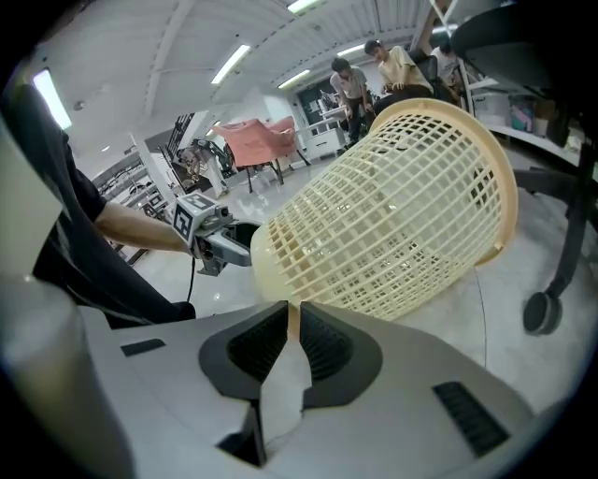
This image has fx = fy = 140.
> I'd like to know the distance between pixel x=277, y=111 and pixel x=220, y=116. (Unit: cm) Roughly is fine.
244 cm
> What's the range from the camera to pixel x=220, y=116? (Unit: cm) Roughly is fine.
434 cm
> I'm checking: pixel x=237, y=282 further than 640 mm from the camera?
no
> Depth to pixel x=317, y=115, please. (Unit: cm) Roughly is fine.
510 cm
